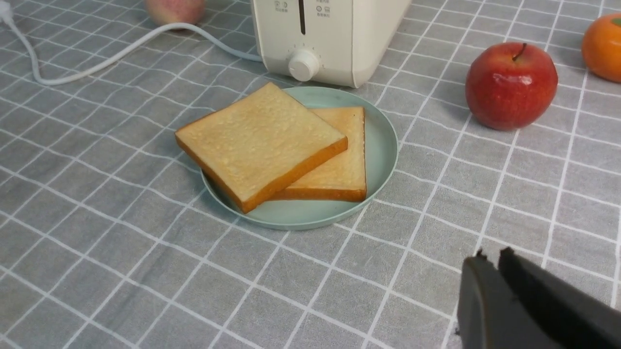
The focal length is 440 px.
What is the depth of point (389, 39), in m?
0.512
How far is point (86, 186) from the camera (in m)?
0.425
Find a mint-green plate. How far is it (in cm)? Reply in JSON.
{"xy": [294, 214], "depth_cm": 38.0}
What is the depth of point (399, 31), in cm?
57.9
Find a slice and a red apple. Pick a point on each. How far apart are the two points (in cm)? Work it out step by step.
Slice: pixel (259, 142), depth ≈ 39.5 cm
Red apple: pixel (512, 78), depth ≈ 38.9 cm
Offset across the image ≈ 23.0 cm
Depth offset = 39.5 - 38.9 = 0.6 cm
Straight-line distance = √(offset across the image² + depth offset²) = √(23.0² + 0.6²) = 23.0 cm
